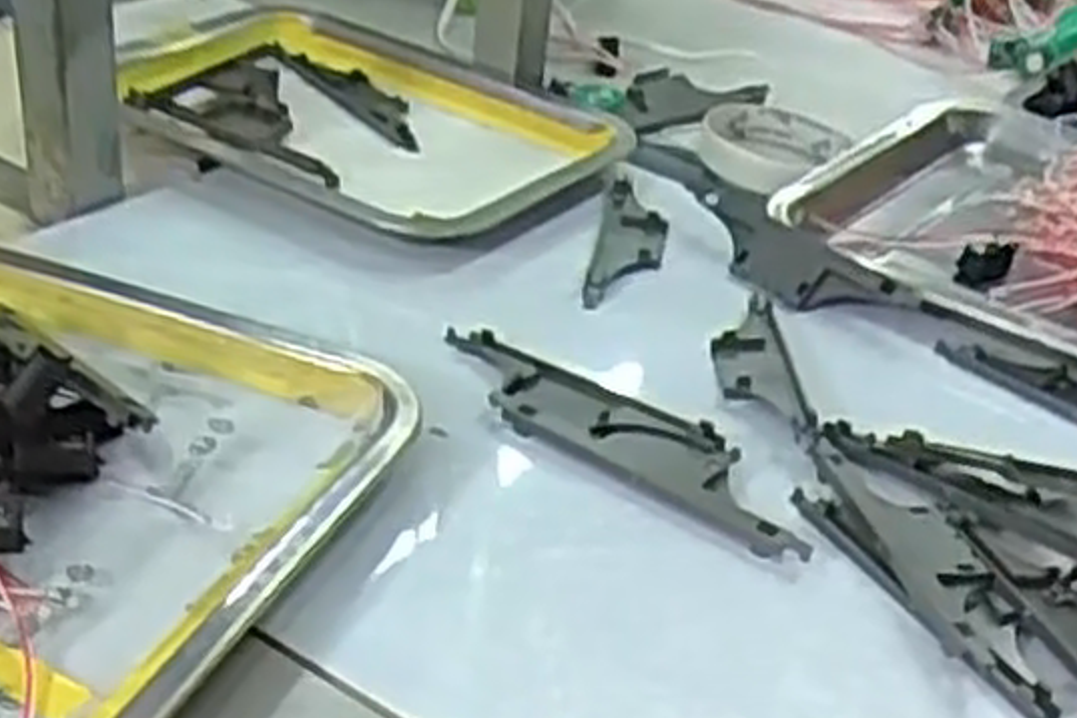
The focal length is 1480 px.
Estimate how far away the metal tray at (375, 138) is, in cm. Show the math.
Edge pixels: (140, 50), (555, 200)
Actual span: about 22.6 cm
Span in the image = sqrt((555 - 140)^2 + (200 - 50)^2) = 441 px
Distance = focal length * actual span / span in the image = 1480 * 22.6 / 441 = 75.8 cm
